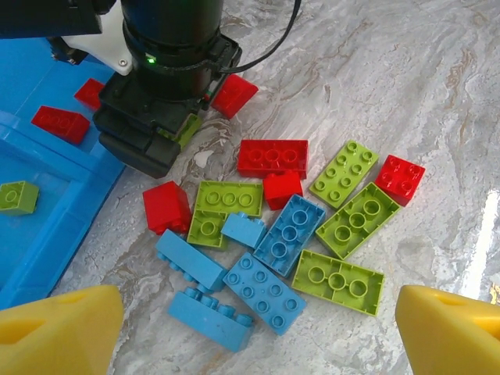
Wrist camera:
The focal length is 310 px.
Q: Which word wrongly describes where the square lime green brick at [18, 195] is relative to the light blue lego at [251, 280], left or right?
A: right
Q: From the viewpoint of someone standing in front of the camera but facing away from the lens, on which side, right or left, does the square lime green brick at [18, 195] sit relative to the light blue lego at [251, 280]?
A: left
